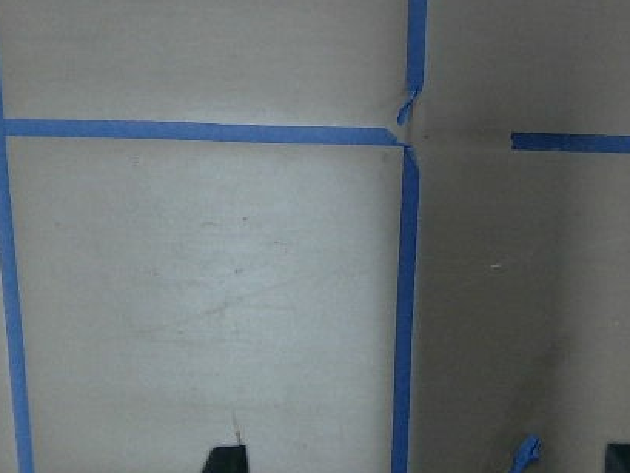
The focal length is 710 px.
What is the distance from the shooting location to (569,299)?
0.416m

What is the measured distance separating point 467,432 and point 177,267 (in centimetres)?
20.6

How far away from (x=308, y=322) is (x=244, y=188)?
0.298 ft

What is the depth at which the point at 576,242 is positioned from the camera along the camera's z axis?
0.406 m

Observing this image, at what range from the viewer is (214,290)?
17.36 inches

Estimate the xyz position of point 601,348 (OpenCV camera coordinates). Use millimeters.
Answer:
(173, 68, 422)

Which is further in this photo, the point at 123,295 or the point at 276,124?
the point at 123,295

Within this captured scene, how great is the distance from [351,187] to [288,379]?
129 millimetres

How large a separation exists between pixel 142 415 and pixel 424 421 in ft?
0.585

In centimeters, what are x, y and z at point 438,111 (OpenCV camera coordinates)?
(6.9, -7.1, 39.6)

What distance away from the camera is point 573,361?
0.426 meters

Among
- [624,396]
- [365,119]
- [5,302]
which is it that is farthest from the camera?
[5,302]

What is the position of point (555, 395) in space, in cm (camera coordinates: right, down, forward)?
(14.8, 9.8, 43.3)

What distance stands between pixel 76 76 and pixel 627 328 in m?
0.355

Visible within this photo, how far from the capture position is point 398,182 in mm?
409

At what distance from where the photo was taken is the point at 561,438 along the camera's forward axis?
440 mm

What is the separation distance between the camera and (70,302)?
0.454 m

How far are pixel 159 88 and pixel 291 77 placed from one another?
0.076 m

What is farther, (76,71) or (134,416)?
(134,416)

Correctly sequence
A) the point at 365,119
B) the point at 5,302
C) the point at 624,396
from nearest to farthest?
the point at 365,119 → the point at 624,396 → the point at 5,302

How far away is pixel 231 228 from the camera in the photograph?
0.429 m

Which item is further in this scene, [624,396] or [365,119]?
[624,396]

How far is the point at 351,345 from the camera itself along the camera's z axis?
44.0 centimetres
